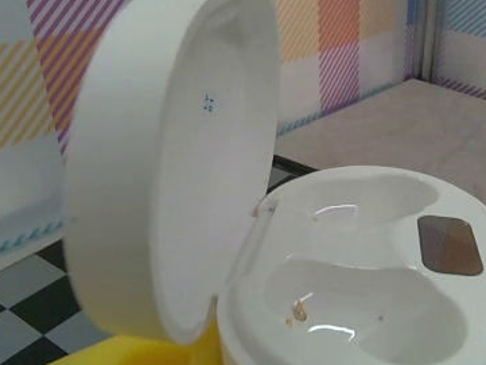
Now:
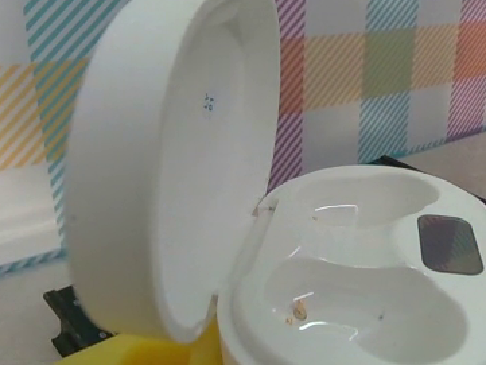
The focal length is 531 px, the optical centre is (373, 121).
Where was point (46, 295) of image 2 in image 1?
out of view
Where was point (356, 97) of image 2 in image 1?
hidden
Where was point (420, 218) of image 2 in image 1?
on the gripper
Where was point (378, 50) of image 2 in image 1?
hidden
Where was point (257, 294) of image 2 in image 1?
on the gripper
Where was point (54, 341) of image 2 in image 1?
out of view
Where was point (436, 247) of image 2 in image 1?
on the gripper
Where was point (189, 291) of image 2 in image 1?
on the gripper
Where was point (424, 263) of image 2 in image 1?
on the gripper
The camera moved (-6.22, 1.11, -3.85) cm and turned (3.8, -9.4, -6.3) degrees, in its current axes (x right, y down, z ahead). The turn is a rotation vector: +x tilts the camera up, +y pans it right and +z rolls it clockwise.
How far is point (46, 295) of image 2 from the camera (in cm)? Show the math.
In image 1: out of view, so can't triangulate
Depth by eye ~ 35.1 cm
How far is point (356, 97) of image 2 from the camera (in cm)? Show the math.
In image 1: hidden, so can't triangulate
Depth by eye ~ 66.8 cm
